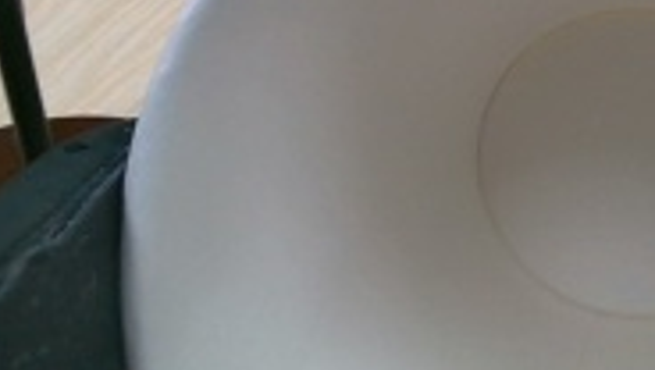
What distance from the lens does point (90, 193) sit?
77 mm

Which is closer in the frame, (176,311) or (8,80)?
(176,311)

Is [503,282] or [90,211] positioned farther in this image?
[503,282]

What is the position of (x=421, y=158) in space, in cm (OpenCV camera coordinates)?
(1.2, -0.3, 9.5)

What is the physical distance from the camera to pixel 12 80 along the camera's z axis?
0.553 feet

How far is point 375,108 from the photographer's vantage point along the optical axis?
89 mm

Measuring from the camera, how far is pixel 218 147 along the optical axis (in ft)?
0.27

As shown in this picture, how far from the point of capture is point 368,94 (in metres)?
0.09

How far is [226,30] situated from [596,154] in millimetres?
49

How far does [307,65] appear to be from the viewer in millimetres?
82

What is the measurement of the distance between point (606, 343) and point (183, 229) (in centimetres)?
5.4

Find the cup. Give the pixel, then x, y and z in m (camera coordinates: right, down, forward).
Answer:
(621, 186), at (0.037, 0.000, 0.095)

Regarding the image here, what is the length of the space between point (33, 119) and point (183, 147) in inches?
4.31

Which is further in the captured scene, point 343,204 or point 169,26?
point 169,26

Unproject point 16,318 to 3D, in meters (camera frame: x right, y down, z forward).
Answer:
(-0.024, 0.010, 0.066)

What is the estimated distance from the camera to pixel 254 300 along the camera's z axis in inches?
3.40

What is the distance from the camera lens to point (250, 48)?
7.8 centimetres
